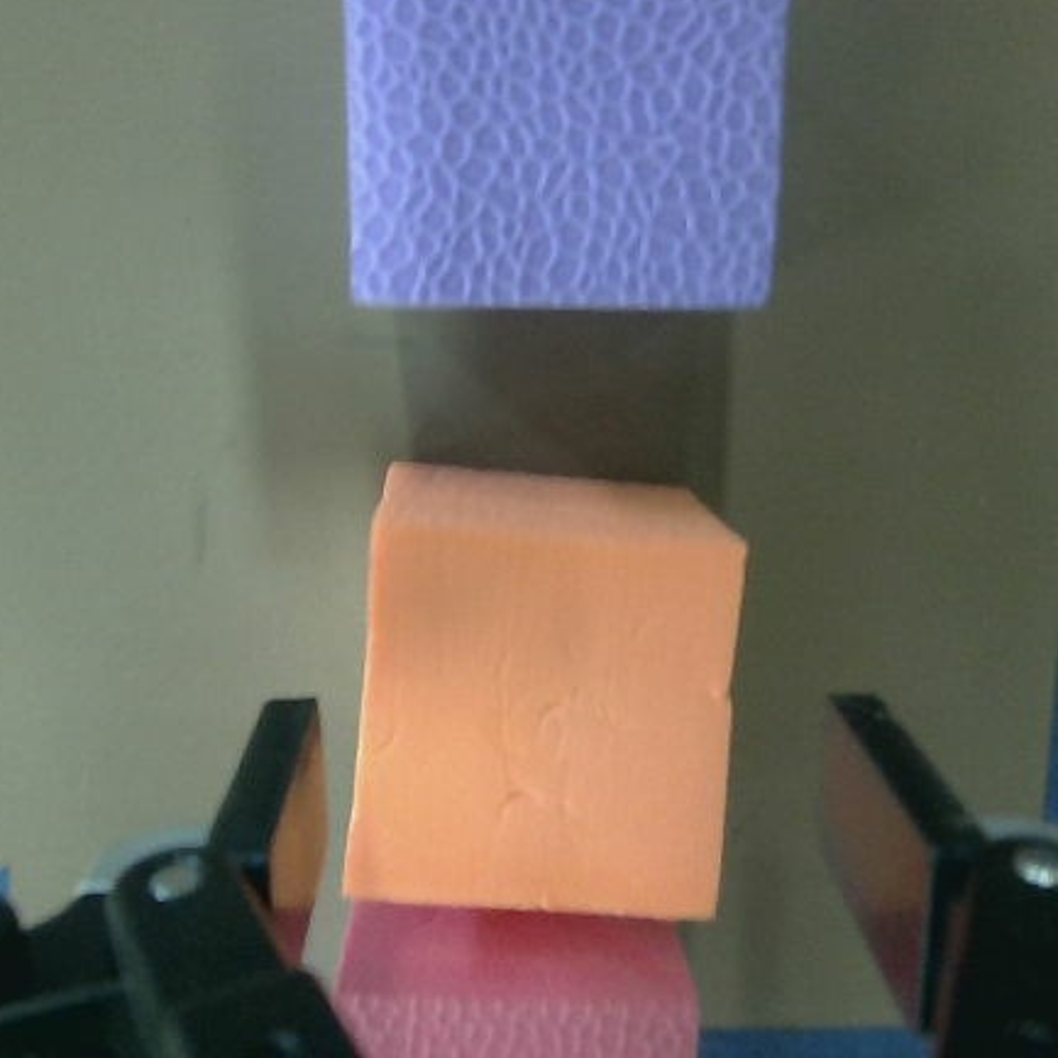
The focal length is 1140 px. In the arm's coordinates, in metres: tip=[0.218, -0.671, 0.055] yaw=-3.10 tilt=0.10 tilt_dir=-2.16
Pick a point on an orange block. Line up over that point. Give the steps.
Orange block: pixel (543, 695)
Where the gripper would land: (557, 689)
Error right in the image: about -0.002 m
Error up in the image: about -0.001 m
Image right, in the arm's axes = (cos(yaw), sin(yaw)) = (cos(-3.10), sin(-3.10)) = (-0.999, -0.042)
Image up, in the arm's axes = (-sin(yaw), cos(yaw)) = (0.042, -0.999)
Move = error right * image right + error up * image up = -0.002 * (-0.999, -0.042) + (-0.001) * (0.042, -0.999) = (0.002, 0.001) m
Target = tip + move = (0.218, -0.671) + (0.002, 0.001) = (0.220, -0.670) m
Length of the move = sqrt(0.002^2 + 0.001^2) = 0.002 m
Lined up to begin with (within 0.02 m)? 0.002 < 0.02, so yes
